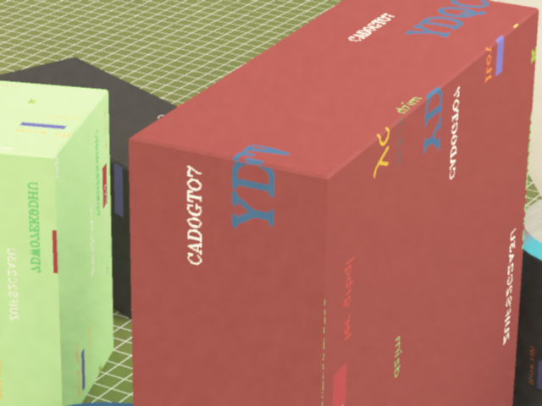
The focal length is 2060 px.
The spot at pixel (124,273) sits 0.930 meters from the camera.
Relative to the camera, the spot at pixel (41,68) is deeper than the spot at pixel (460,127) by 0.408 meters.
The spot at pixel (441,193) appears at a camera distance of 0.610 meters.
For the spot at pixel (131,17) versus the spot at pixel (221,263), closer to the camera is the spot at pixel (221,263).
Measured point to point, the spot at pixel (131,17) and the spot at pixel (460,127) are 0.742 meters apart.
